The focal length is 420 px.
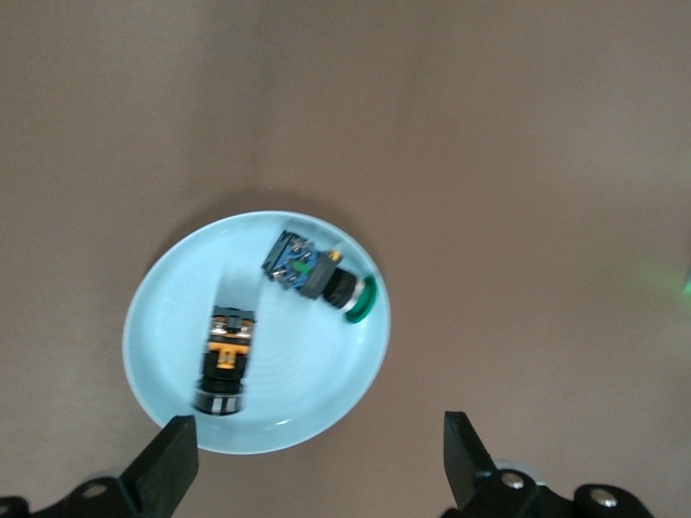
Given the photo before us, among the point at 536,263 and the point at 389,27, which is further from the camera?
the point at 536,263

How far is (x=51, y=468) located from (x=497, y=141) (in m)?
0.410

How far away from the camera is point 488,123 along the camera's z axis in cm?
33.6

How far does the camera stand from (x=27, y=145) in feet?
0.776

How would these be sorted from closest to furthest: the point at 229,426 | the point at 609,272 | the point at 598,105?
1. the point at 229,426
2. the point at 598,105
3. the point at 609,272

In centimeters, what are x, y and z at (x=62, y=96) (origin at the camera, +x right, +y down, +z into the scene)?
(-16.4, -9.5, 23.6)

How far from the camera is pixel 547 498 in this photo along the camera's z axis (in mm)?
103

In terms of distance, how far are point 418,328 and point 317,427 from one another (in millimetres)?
117

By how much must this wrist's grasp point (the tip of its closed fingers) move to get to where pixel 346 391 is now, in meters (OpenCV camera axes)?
(0.008, 0.042, 0.177)

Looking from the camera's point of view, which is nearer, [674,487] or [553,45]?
[553,45]

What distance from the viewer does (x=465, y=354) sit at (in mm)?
389

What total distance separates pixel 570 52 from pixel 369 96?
185mm

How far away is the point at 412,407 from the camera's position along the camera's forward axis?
0.383 m

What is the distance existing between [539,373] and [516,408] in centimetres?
4.3

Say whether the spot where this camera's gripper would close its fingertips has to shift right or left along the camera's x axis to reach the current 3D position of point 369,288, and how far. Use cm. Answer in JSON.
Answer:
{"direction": "right", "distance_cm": 2.5}

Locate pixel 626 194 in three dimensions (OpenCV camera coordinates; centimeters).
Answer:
(27.4, -6.8, 40.9)

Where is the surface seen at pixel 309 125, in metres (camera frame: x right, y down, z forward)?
(-0.027, -0.095, 0.288)

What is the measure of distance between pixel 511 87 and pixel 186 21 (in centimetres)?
24.4

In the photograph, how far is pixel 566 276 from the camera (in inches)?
16.07

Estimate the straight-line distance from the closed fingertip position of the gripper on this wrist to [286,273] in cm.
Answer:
13.2

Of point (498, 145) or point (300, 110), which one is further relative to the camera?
point (498, 145)

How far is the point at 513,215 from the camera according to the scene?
0.367m

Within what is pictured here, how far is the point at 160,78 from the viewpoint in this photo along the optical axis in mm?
251

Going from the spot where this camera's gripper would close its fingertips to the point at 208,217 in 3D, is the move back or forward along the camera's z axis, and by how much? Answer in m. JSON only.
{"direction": "forward", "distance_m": 0.117}

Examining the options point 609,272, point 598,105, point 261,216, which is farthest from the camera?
point 609,272

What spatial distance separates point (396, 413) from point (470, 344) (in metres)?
0.093

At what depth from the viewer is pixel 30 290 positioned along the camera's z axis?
255mm
